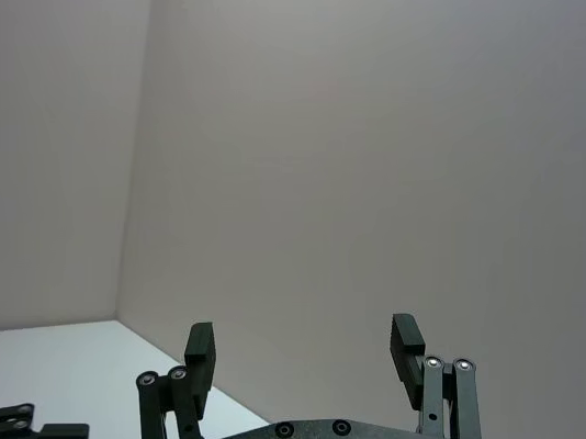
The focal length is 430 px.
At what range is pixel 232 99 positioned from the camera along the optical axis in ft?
1.863

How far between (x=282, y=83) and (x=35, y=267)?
508mm

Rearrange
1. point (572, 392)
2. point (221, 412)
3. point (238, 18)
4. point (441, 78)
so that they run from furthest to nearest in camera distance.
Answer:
1. point (238, 18)
2. point (221, 412)
3. point (441, 78)
4. point (572, 392)

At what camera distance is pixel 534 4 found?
1.028 ft

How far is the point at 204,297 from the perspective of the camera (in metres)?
0.600

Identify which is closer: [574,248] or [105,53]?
[574,248]

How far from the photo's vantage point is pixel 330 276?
44.8cm

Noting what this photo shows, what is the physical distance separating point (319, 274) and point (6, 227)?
51.3 centimetres

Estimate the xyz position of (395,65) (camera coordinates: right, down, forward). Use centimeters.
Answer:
(9.6, -14.4, 39.7)

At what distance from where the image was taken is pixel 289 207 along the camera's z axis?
0.491m

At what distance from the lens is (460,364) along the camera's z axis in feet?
0.463

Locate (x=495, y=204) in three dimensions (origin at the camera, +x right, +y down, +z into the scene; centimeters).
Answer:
(15.7, -1.2, 33.3)

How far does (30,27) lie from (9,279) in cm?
38.6

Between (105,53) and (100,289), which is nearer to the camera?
(105,53)

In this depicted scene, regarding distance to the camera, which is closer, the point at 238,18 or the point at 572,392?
the point at 572,392

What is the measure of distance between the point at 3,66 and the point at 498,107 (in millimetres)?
661

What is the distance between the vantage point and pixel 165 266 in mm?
677

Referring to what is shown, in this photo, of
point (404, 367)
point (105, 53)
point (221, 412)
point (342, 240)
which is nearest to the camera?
point (404, 367)

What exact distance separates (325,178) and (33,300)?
0.551 meters

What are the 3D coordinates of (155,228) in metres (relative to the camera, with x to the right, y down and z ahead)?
(-0.224, 0.015, 0.705)

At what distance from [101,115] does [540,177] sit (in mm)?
663

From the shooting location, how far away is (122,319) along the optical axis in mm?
780

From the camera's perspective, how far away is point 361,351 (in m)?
0.419
